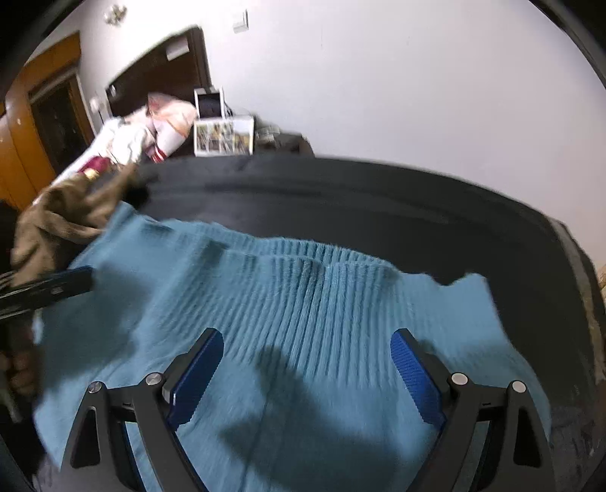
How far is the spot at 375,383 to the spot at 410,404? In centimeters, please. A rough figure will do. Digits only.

3

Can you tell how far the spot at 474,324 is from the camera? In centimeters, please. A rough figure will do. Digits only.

14

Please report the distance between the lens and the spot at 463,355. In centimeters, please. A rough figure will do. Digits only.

13

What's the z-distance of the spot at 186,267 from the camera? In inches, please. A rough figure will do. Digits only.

7

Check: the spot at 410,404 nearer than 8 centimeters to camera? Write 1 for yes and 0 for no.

0

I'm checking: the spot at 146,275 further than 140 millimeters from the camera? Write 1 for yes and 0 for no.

1

